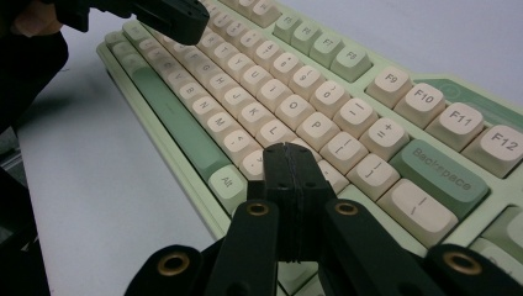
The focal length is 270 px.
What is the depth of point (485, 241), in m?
0.104
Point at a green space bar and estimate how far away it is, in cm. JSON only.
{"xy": [206, 156], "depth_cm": 15.2}
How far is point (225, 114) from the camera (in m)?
0.163
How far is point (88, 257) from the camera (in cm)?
16.1
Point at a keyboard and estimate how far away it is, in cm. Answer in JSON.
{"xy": [412, 138], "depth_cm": 13.3}
